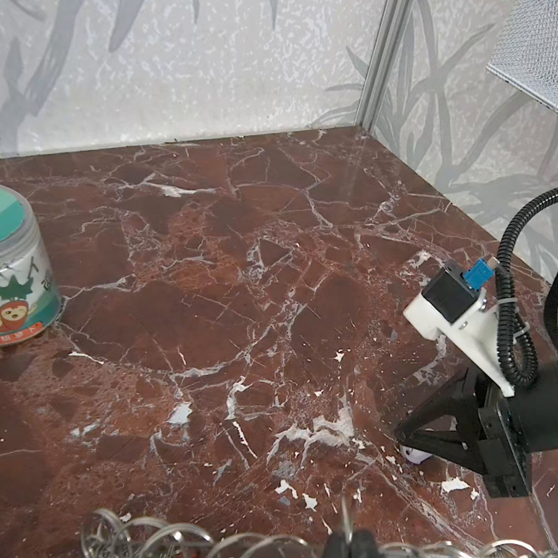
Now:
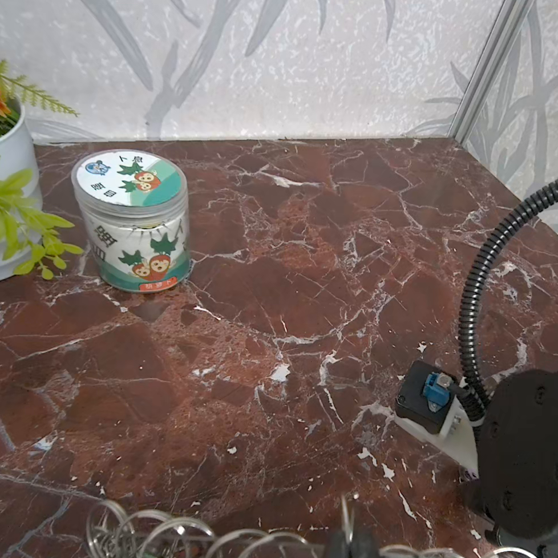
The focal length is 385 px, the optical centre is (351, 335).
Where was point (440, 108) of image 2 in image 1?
[343, 95]
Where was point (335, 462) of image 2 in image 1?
[250, 504]
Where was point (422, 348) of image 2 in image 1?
[339, 357]
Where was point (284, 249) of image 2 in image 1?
[179, 268]
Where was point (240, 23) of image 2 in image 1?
[95, 14]
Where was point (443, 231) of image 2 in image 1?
[355, 227]
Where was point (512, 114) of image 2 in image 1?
[414, 98]
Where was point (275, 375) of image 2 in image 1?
[174, 418]
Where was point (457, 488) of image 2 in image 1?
[383, 502]
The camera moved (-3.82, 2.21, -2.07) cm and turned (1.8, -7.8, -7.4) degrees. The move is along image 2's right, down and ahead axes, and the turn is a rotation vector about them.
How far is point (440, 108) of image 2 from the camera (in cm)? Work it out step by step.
Same point in image 1: (343, 95)
Lens distortion: small, but non-square pixels can throw off triangulation
Depth ≈ 78.4 cm
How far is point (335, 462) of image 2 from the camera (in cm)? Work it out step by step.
Same point in image 1: (250, 504)
Lens distortion: small, but non-square pixels can throw off triangulation
Depth ≈ 31.4 cm
